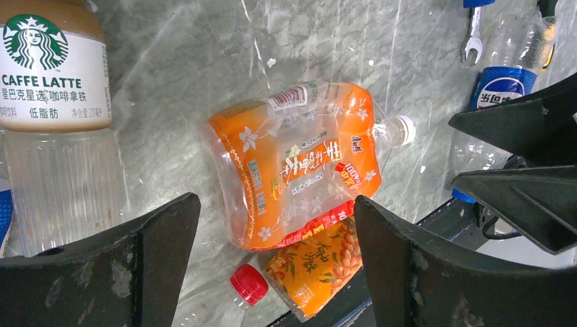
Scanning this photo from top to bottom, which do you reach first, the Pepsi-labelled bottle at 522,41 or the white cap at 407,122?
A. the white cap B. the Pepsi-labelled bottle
B. the Pepsi-labelled bottle
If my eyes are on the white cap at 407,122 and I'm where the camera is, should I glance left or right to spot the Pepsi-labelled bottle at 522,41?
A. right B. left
A. right
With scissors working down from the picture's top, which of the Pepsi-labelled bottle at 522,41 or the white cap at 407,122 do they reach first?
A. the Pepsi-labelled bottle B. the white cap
A. the Pepsi-labelled bottle
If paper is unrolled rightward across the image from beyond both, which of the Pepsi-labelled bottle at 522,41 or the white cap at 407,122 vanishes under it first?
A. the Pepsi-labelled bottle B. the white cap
B. the white cap
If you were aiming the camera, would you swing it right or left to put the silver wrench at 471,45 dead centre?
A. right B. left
A. right
